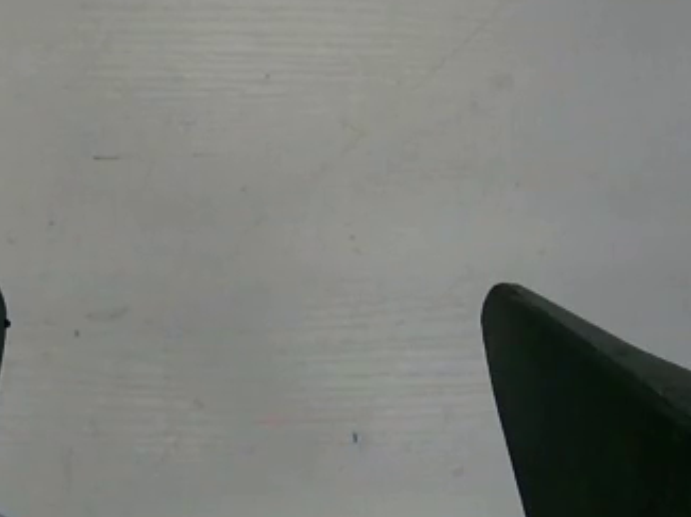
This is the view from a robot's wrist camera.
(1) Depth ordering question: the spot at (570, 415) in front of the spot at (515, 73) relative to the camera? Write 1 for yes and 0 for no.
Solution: 1
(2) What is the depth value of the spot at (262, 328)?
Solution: The camera is 12.5 in from the spot at (262, 328).
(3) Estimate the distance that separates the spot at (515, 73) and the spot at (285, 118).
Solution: roughly 3.5 in
